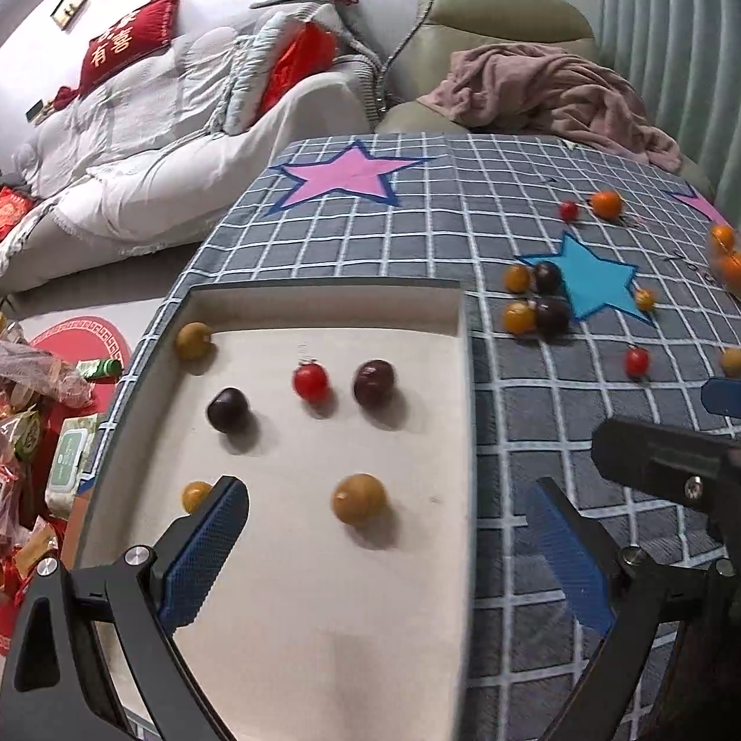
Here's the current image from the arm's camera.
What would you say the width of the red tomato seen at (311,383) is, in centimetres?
2.3 cm
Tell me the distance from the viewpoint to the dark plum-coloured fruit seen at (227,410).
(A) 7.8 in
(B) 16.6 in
A
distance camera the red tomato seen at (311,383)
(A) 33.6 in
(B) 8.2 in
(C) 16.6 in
B
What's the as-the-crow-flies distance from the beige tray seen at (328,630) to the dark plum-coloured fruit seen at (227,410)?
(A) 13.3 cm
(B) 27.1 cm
A
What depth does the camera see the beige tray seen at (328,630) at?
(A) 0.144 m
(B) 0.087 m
A
